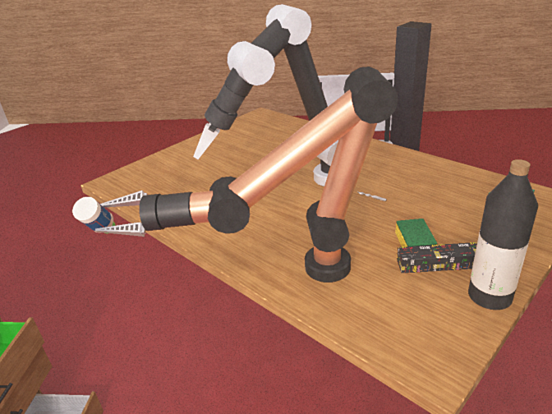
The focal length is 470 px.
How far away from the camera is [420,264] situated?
1038mm

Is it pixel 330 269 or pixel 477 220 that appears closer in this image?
pixel 330 269

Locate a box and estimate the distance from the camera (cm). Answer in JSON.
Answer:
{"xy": [436, 257], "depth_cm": 102.9}

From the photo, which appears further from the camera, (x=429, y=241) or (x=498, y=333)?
(x=429, y=241)

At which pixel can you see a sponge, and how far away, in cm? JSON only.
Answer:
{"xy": [414, 232], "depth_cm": 111.4}

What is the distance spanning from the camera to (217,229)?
35.85 inches

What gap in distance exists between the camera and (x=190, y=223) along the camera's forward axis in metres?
0.927

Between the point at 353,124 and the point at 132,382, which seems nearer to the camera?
the point at 353,124

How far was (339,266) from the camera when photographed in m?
1.036

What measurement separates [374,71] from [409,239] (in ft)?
1.389

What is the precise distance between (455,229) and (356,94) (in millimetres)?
537

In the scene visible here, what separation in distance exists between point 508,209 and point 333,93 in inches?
73.24

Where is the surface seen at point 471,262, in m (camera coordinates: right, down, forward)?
(0.439, 0.124, 1.036)

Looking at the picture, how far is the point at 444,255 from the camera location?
1034 mm

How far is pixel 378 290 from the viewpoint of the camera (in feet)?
3.322

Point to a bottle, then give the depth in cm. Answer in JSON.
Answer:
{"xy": [93, 213], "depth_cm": 90.7}

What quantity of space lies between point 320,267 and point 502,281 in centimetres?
36.8

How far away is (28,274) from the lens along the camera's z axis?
263.3cm

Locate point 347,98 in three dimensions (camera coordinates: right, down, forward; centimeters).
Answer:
(13.2, -20.0, 85.3)

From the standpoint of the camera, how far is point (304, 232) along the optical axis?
3.980ft
